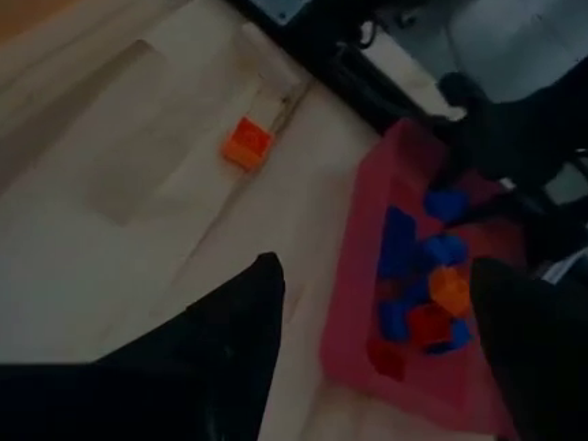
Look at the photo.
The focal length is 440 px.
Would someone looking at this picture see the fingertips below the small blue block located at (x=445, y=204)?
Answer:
Yep.
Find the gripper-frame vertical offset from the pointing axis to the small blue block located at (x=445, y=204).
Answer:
Down 8.6 cm.
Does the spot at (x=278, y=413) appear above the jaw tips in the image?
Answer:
Nope.
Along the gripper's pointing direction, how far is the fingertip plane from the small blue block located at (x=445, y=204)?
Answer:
28.8 cm.
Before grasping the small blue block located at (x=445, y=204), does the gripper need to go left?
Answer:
Nope.
